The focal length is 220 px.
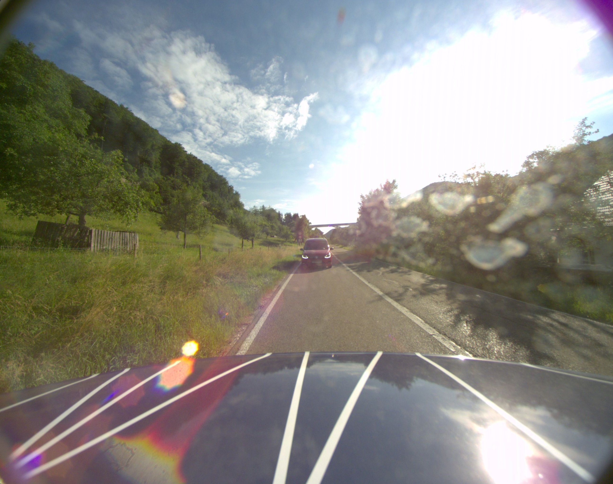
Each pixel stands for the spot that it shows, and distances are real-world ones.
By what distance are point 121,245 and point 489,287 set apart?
1417 centimetres

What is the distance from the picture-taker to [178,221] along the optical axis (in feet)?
56.5

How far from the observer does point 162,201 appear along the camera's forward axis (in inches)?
2119

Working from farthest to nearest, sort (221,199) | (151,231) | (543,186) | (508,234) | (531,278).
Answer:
1. (221,199)
2. (151,231)
3. (543,186)
4. (508,234)
5. (531,278)

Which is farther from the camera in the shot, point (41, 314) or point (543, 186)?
point (543, 186)

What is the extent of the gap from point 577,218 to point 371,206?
15.2 m

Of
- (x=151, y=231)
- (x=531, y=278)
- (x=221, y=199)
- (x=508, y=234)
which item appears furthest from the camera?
(x=221, y=199)

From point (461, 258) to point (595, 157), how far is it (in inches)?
282

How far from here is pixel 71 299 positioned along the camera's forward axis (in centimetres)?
390

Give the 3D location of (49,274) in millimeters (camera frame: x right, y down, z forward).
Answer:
(-6059, 716, 5054)

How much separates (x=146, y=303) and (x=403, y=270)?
10888 millimetres

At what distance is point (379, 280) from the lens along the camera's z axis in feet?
28.6

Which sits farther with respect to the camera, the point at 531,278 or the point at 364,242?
the point at 364,242

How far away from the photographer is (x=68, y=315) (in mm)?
3534

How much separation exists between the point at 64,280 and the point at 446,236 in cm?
1433

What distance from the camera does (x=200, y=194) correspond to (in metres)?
17.7

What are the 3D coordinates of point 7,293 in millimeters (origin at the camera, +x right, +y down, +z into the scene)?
(-5410, 884, 3884)

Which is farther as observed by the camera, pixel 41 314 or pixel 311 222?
pixel 311 222

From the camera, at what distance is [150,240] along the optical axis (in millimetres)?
19558

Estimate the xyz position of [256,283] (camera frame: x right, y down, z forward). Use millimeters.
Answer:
(-2054, 1536, 8566)

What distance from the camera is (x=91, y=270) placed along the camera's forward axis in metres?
5.55

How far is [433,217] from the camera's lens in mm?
18337

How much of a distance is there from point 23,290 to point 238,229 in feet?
71.6
